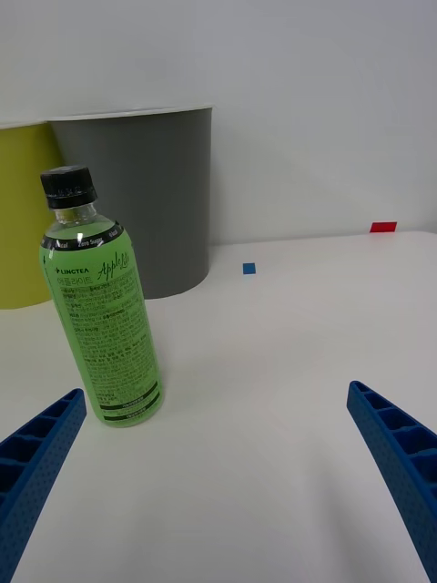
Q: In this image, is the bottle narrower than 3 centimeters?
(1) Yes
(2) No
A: 2
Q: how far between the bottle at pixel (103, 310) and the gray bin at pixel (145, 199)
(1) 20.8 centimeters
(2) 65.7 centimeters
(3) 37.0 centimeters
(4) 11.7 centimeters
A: 1
